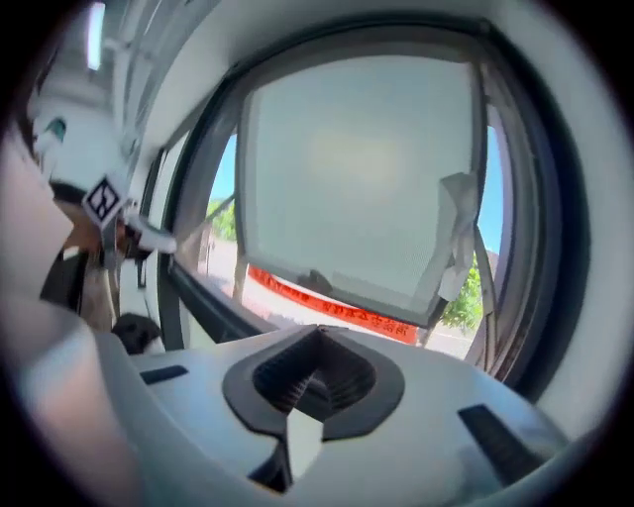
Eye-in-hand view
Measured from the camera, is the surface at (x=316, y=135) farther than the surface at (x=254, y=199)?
No
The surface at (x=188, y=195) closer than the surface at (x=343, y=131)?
No
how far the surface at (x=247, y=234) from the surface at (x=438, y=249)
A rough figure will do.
The straight-line distance between the surface at (x=247, y=234) and the surface at (x=438, y=249) is 708mm.
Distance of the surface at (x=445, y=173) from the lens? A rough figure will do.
The range from the camera to the surface at (x=445, y=173) is 267mm.
